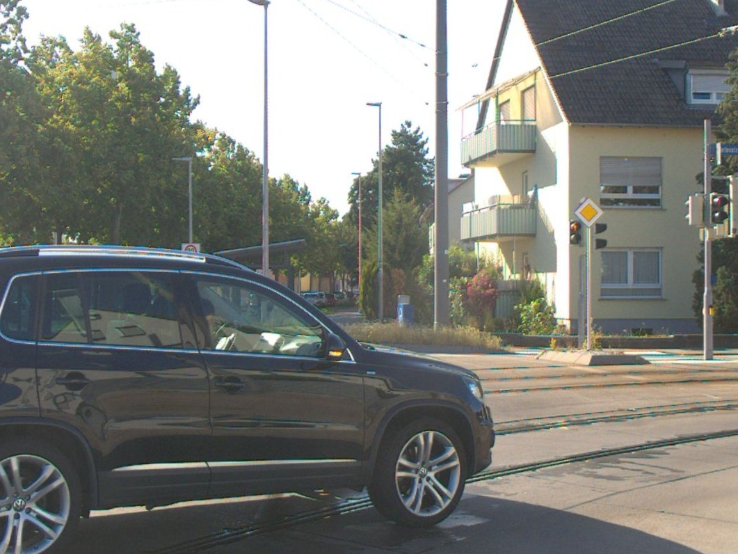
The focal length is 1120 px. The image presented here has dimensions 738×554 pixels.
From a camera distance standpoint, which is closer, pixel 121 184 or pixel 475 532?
pixel 475 532

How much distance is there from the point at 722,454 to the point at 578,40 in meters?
31.0

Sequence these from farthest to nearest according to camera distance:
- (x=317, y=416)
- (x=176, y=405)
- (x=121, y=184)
(x=121, y=184)
(x=317, y=416)
(x=176, y=405)

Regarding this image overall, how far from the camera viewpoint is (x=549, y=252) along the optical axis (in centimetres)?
3790

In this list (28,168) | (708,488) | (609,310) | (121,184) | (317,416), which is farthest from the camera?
(121,184)

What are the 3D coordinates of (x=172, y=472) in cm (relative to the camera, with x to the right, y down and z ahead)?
(-110, 104, 622)

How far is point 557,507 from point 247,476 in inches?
99.9

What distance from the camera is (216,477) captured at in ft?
20.9

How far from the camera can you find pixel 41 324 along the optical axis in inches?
236

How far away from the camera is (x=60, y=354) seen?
19.4ft

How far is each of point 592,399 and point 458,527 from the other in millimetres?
7969

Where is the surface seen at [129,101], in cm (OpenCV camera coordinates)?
(-1111, -777, 5155)

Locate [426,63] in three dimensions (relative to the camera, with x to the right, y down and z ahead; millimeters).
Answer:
(1477, -5304, 29425)

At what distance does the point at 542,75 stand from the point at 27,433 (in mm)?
34401

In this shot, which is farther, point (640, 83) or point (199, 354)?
point (640, 83)

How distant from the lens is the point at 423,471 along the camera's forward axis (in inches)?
281

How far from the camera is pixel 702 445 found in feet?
35.5

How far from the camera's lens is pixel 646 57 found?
128ft

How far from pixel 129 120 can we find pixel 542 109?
69.0 feet

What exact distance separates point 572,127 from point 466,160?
7.34m

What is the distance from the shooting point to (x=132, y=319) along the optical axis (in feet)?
20.8

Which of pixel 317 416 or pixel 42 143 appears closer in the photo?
pixel 317 416

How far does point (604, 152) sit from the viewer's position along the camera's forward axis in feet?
119
